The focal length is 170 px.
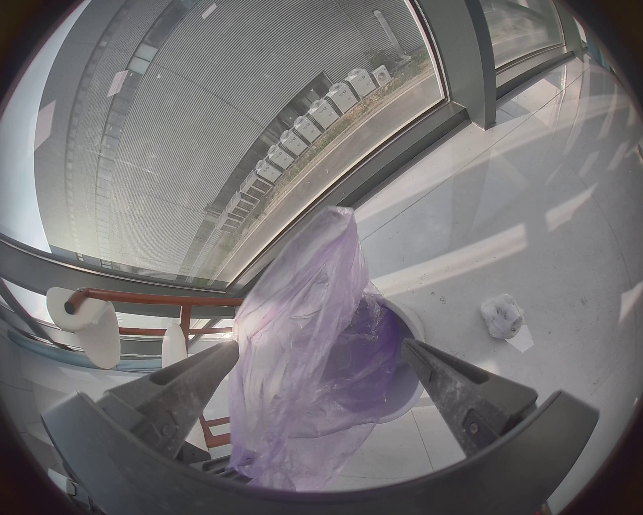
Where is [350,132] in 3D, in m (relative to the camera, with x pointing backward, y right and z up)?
(-0.450, 0.093, 0.370)

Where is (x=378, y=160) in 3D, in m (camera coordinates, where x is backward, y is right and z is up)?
(-0.507, 0.193, 0.312)

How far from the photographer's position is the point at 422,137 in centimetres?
42.3

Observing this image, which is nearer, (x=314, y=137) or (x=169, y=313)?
(x=314, y=137)

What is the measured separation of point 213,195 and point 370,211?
1.637 feet

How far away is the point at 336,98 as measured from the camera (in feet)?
1.16

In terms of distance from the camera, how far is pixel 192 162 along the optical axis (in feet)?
1.19

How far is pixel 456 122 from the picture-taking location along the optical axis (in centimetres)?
37.8

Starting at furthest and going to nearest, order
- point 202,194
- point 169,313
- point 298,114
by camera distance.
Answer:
point 169,313 → point 202,194 → point 298,114

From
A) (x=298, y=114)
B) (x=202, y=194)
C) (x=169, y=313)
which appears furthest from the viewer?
(x=169, y=313)

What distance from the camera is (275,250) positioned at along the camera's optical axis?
0.73 meters

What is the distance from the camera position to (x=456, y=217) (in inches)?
15.04

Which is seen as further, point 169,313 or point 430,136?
point 169,313

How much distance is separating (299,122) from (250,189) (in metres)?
0.25

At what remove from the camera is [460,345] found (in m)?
0.32

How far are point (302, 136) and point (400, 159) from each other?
0.31 metres

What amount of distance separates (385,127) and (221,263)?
845 millimetres

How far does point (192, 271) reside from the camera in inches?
27.91

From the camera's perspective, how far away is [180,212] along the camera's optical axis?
0.46m

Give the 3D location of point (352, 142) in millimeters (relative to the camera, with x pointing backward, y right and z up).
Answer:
(-480, 101, 354)

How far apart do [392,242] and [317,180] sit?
0.32 metres

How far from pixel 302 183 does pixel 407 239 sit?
376 millimetres

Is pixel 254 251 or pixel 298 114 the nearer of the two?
pixel 298 114
